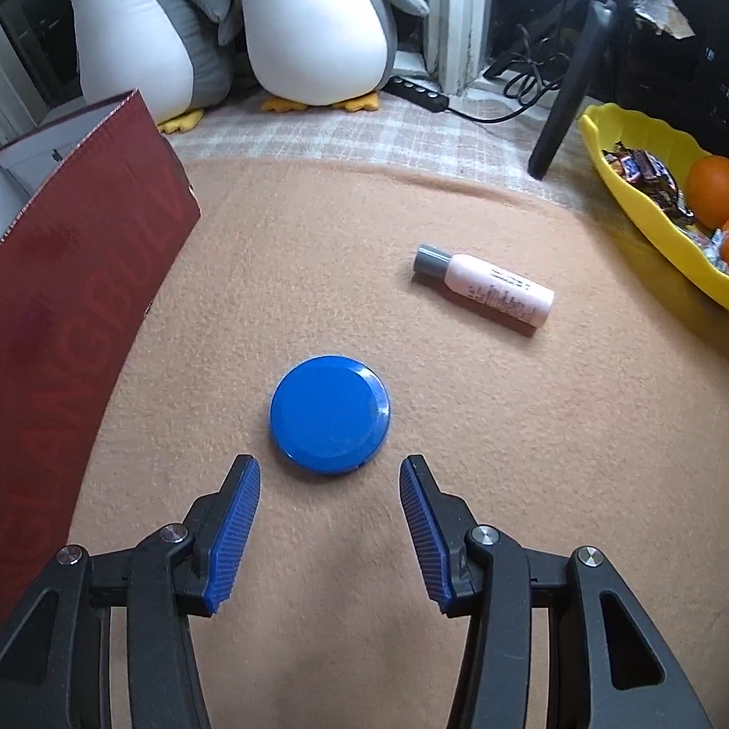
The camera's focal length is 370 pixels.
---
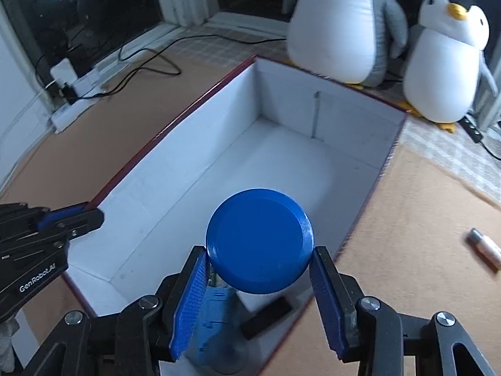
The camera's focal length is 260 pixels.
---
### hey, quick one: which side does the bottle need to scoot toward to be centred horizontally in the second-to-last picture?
Left

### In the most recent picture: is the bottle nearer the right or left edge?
Right

